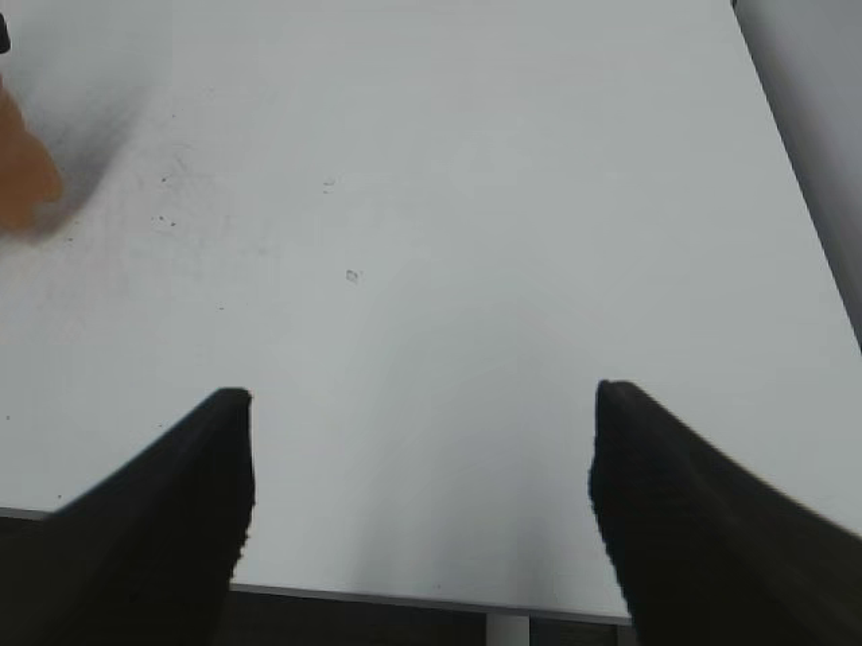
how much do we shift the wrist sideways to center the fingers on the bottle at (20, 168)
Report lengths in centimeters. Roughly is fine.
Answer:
left 23 centimetres
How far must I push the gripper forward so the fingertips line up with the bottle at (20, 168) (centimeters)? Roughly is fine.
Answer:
28 centimetres
